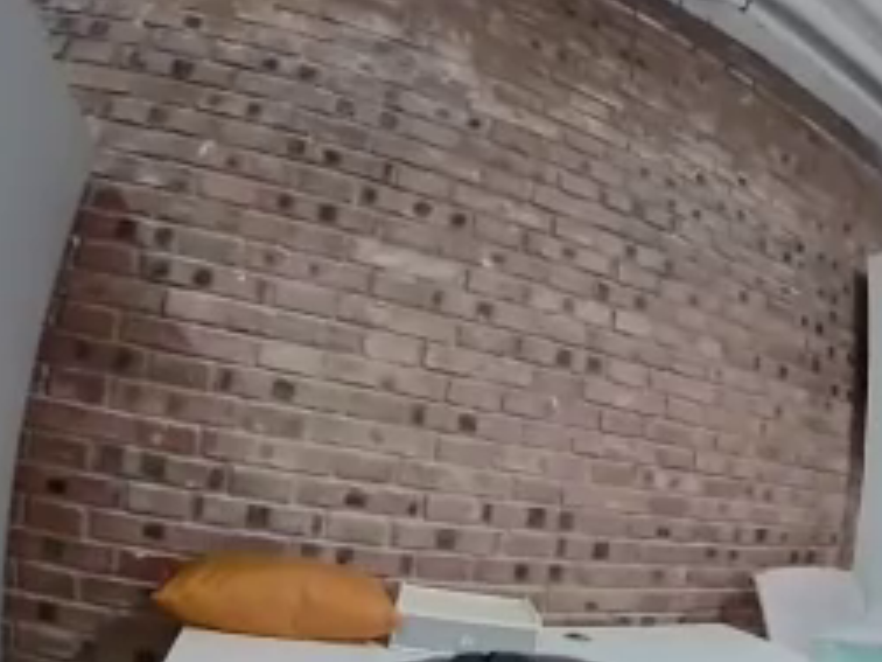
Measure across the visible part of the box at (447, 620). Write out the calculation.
Physical size ≈ 22.8 cm
Edge pixels: (400, 615), (536, 632)
Apparent size = √((536 - 400)² + (632 - 615)²) = 137 px
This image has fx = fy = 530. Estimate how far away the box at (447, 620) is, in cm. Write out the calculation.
Depth = focal length · physical size / apparent size = 530 · 22.8 / 137 = 88.2 cm
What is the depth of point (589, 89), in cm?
125.9
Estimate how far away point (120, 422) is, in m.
0.824
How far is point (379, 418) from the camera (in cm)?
100.7
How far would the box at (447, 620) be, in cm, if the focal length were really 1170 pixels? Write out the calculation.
Depth = focal length · physical size / apparent size = 1170 · 22.8 / 137 = 194.7 cm
